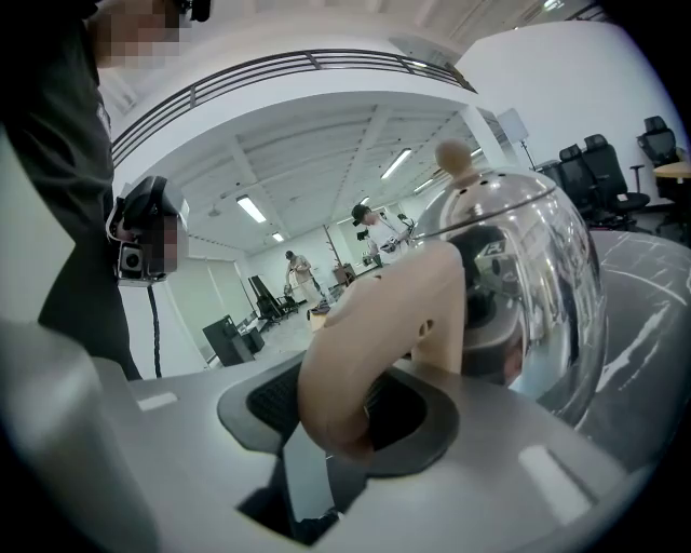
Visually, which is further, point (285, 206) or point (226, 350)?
point (285, 206)

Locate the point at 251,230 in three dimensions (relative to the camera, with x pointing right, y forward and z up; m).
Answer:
(-2.571, 4.126, 1.195)

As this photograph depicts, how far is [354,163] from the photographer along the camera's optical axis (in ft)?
9.856

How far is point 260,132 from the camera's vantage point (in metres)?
1.424

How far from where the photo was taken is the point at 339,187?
159.01 inches

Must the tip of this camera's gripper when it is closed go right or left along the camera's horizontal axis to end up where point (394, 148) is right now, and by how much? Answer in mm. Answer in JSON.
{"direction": "right", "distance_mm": 1127}

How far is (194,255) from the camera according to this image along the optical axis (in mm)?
3018

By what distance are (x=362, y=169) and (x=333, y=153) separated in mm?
1199

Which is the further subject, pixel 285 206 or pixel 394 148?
pixel 285 206

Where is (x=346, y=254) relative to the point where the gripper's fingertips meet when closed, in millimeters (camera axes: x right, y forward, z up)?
(108, 5538, 718)

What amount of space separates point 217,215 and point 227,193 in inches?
17.21

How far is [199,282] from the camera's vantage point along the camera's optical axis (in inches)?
122.22

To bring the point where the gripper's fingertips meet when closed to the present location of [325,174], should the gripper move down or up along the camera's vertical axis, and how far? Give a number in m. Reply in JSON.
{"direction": "up", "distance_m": 2.143}

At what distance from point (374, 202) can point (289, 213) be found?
2.851 meters

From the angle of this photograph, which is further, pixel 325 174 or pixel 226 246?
pixel 226 246

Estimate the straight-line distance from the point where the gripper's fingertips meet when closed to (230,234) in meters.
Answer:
4.854

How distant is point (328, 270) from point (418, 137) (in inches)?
186.14

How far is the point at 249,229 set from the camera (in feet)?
13.187

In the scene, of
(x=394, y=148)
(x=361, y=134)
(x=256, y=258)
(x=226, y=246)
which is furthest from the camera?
(x=256, y=258)

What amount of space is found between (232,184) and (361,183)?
3.291 meters

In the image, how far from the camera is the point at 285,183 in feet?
9.187

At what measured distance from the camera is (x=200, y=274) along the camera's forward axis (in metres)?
3.211

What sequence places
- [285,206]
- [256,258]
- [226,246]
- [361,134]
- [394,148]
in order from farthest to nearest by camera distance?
[256,258] → [226,246] → [285,206] → [394,148] → [361,134]

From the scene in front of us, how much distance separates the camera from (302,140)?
1899mm

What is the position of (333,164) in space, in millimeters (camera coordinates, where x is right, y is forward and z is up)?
(-198, 2868, 2147)

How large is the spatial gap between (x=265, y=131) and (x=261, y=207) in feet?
6.463

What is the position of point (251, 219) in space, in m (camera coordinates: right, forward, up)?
(-2.214, 3.515, 1.289)
